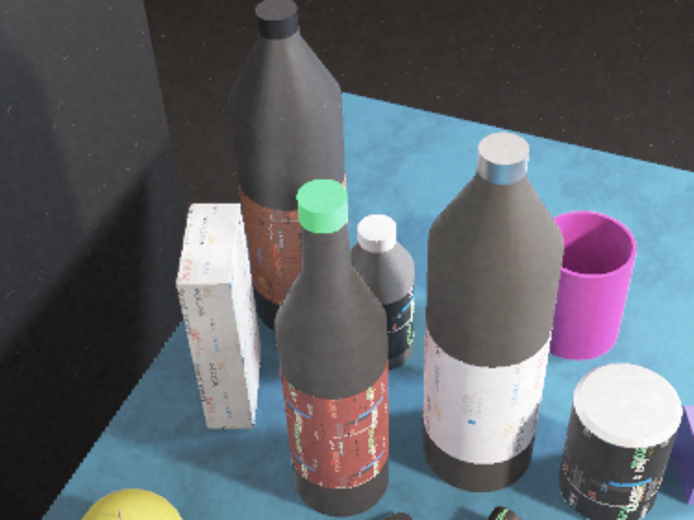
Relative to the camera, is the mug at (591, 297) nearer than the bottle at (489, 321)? No
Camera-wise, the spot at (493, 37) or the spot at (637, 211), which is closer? The spot at (637, 211) sits closer.
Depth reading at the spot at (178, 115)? About 2337 mm from the camera.
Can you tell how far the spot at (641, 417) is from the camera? It's 761 mm away.
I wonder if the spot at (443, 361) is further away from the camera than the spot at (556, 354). No
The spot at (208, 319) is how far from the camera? The depth is 800 mm.
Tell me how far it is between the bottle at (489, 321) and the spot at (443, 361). Looks like 66 mm.
